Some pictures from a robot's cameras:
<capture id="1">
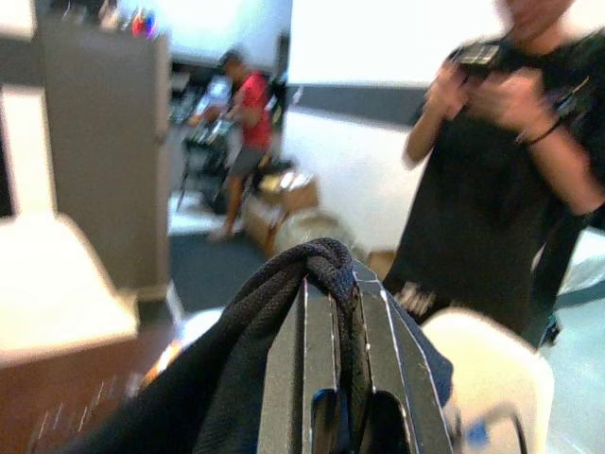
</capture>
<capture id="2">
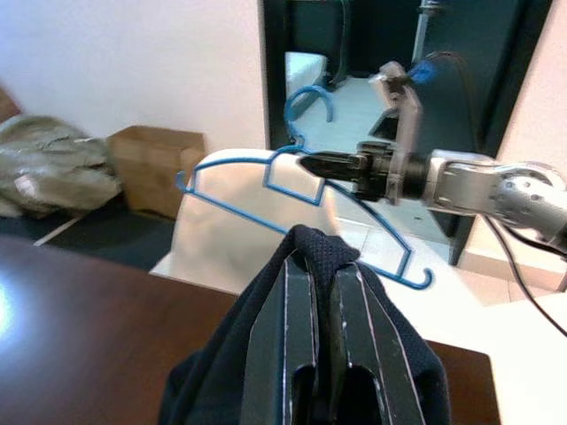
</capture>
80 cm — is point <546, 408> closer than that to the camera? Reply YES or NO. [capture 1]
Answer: YES.
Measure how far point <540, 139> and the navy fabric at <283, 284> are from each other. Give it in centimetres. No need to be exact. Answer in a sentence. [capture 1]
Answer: The distance is about 74 cm.
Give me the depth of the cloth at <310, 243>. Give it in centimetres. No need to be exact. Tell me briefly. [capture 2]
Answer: 10 cm, roughly.
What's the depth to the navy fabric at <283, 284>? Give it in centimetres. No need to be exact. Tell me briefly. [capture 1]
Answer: 11 cm, roughly.
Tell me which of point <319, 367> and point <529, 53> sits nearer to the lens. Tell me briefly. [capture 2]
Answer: Point <319, 367>, it seems.
